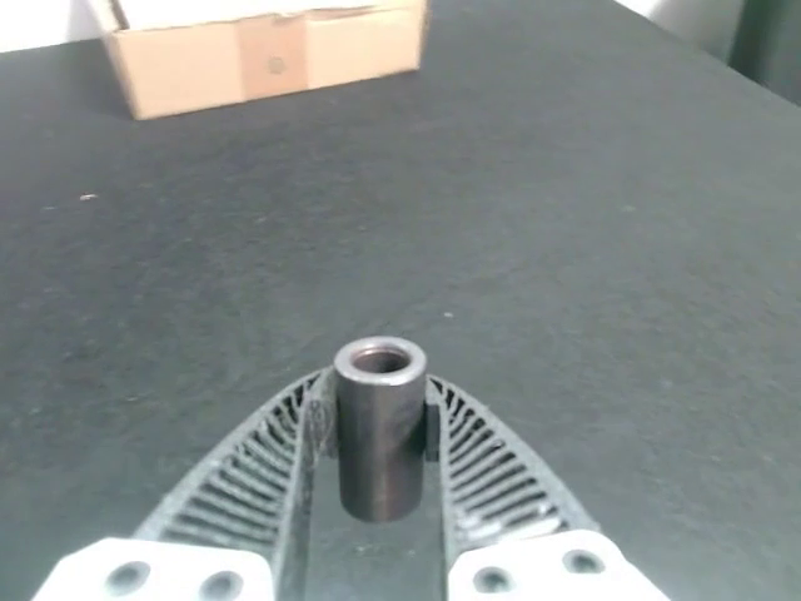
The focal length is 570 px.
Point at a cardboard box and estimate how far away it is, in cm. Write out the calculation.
Pixel: (262, 51)
Opposite edges: (110, 59), (421, 59)
Span in the image = 421 - 110 = 311 px
True span ≈ 19.3 cm
Depth = focal length · true span / span in the image = 570 · 19.3 / 311 = 35.4 cm
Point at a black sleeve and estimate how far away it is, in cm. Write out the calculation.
Pixel: (381, 425)
Opposite edges: (380, 337), (380, 521)
Span in the image = 521 - 337 = 184 px
True span ≈ 4.1 cm
Depth = focal length · true span / span in the image = 570 · 4.1 / 184 = 12.7 cm
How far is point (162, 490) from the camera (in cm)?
19.7
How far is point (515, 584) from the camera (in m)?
0.074
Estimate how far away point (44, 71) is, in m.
0.360
